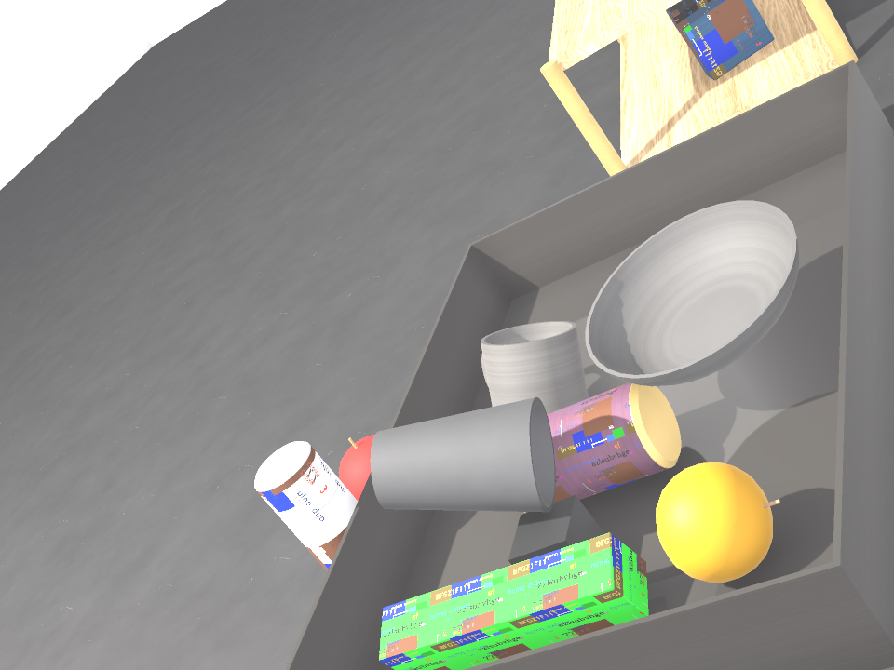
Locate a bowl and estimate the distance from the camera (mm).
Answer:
(695, 295), 1038 mm

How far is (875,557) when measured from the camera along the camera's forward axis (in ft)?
2.46

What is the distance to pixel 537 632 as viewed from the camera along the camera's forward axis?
900 mm

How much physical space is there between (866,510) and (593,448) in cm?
24.6

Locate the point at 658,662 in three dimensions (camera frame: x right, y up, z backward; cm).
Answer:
(11.6, -18.0, -77.1)

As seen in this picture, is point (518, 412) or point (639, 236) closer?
point (518, 412)

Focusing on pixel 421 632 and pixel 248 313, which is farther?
pixel 248 313

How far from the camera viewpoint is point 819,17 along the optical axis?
1334 mm

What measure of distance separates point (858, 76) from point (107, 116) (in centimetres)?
357.3

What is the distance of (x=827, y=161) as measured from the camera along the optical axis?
1.22 meters

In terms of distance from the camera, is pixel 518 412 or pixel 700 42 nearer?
pixel 518 412

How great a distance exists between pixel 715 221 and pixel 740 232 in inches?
0.85

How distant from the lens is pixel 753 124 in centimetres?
122.0

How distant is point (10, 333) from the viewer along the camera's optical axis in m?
2.71

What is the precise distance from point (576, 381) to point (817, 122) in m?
0.34

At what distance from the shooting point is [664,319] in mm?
1039

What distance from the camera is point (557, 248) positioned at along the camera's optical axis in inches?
52.87

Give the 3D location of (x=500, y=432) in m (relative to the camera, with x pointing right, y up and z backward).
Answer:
(0.035, -0.064, -0.919)
